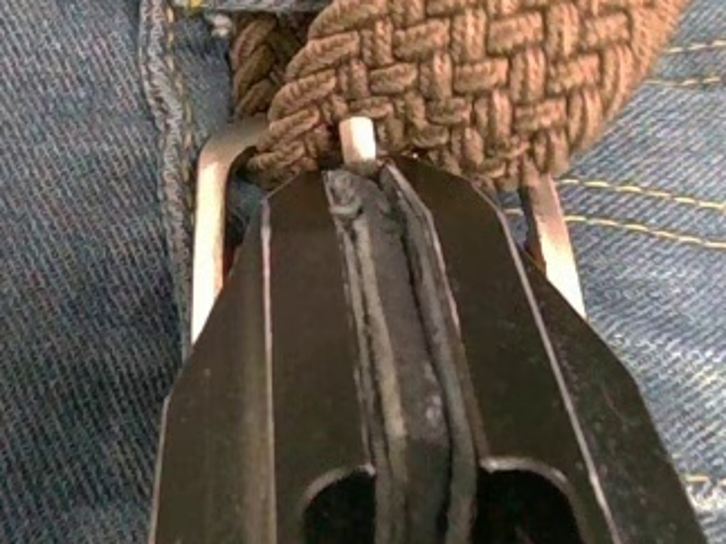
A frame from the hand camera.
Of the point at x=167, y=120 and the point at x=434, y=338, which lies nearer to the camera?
point at x=434, y=338
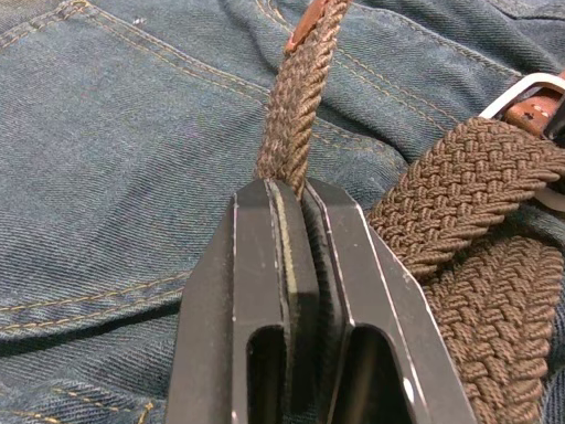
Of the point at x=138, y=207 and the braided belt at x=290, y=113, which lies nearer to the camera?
braided belt at x=290, y=113
